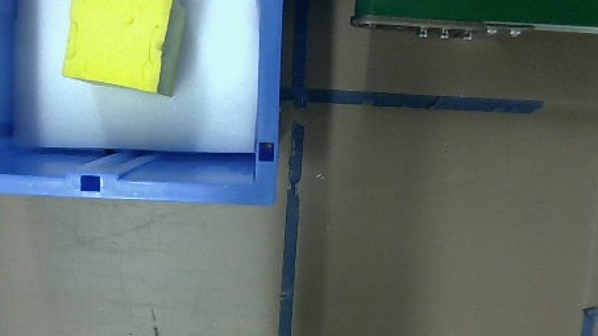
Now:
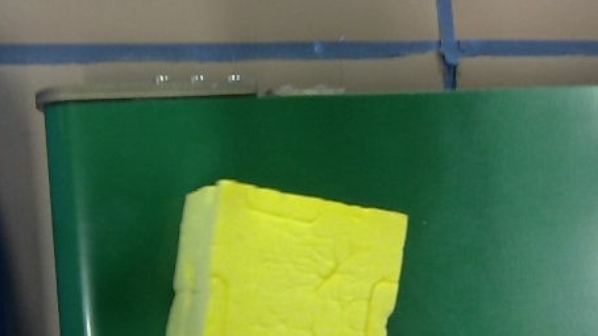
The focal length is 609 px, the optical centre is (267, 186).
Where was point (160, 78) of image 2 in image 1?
out of view
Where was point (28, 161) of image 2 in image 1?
out of view
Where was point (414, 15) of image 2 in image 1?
out of view
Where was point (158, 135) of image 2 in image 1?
out of view
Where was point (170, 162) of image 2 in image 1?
out of view
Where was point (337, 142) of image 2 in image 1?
out of view
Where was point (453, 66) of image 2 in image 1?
out of view
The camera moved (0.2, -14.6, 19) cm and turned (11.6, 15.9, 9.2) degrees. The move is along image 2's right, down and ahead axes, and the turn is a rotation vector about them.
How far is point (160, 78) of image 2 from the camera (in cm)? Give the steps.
Match in image 1: out of view, so can't triangulate
Estimated depth ≈ 29.9 cm
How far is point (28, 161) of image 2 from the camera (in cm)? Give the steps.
Match in image 1: out of view, so can't triangulate
Estimated depth ≈ 28.1 cm
